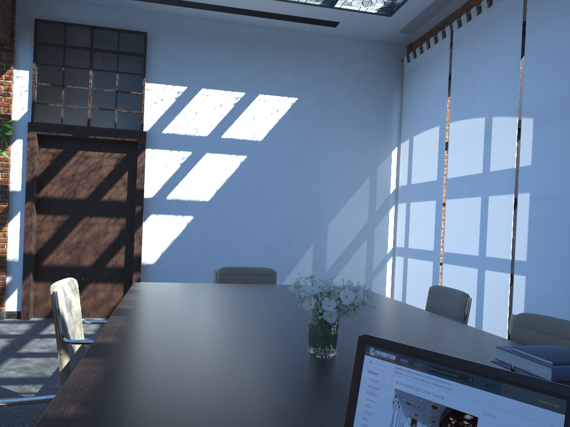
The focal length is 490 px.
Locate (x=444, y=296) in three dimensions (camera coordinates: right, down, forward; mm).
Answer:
(1070, 423, 3310)

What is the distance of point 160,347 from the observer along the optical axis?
6.12ft

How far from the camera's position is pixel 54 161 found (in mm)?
6240

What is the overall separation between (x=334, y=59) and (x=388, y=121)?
1.17 metres

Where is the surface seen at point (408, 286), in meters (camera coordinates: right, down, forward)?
(1.67, 0.73, 6.69)

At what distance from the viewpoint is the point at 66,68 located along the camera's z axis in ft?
20.2

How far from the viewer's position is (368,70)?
23.2ft

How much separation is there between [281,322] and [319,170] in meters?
4.71

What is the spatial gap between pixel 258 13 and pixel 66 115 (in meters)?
3.00

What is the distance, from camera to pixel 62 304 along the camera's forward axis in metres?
2.61

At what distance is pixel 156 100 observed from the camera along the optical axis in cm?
644

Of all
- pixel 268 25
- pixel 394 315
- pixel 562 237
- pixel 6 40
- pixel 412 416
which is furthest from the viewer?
pixel 268 25

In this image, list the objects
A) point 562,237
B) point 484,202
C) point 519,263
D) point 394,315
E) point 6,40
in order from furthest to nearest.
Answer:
point 6,40, point 484,202, point 519,263, point 562,237, point 394,315

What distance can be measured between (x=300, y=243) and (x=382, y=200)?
1.37m

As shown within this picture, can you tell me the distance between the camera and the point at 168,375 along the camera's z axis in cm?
153

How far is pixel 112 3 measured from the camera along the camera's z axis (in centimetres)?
620

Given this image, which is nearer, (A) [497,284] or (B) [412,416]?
(B) [412,416]

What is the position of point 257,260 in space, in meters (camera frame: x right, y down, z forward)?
(-0.38, 0.38, 6.77)

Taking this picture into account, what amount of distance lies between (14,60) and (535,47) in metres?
5.83

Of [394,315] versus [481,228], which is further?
[481,228]

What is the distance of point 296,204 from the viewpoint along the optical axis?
687 centimetres

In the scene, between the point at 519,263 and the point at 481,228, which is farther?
the point at 481,228

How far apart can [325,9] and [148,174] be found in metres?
3.06
